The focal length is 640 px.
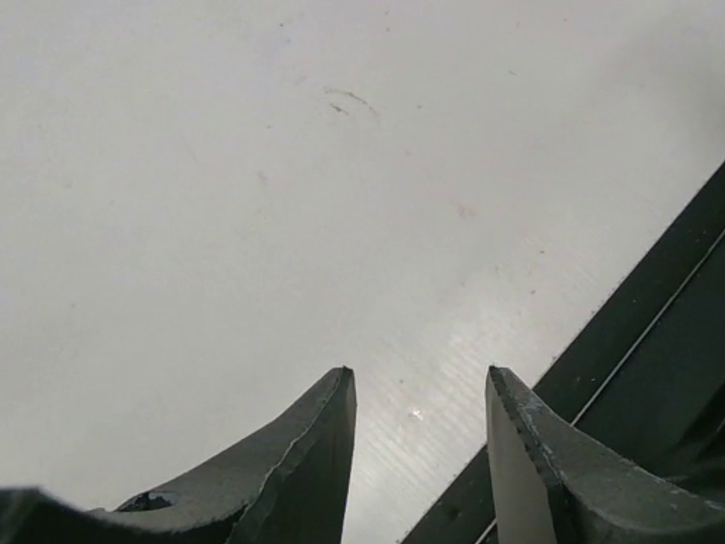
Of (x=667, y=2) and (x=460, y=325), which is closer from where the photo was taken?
(x=460, y=325)

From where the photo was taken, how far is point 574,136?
0.476 metres

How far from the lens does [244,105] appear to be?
465mm

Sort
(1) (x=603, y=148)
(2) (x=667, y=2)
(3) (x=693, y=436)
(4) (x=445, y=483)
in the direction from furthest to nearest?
(2) (x=667, y=2), (1) (x=603, y=148), (4) (x=445, y=483), (3) (x=693, y=436)

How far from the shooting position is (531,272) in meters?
0.428

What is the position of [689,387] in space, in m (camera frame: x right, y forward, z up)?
(0.221, 0.403, -0.078)

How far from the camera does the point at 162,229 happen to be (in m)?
0.424

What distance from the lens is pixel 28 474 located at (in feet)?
1.187

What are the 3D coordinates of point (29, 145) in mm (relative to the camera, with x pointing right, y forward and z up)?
(-217, 443, 83)

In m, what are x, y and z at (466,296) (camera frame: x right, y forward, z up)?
(0.070, 0.417, -0.017)

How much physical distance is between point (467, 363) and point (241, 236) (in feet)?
0.553

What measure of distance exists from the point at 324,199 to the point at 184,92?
0.128m

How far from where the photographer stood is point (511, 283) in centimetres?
42.3

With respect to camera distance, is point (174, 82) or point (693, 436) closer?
point (693, 436)

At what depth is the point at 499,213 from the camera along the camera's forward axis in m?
0.444

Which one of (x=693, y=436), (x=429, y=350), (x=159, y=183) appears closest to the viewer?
(x=693, y=436)

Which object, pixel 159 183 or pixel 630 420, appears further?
pixel 159 183

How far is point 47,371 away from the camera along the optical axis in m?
0.385

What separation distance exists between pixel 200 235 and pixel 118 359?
0.092m

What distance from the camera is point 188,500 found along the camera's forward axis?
0.073 metres

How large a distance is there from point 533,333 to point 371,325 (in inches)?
4.23

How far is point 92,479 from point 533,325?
0.279m

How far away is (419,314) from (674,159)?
24.6 cm
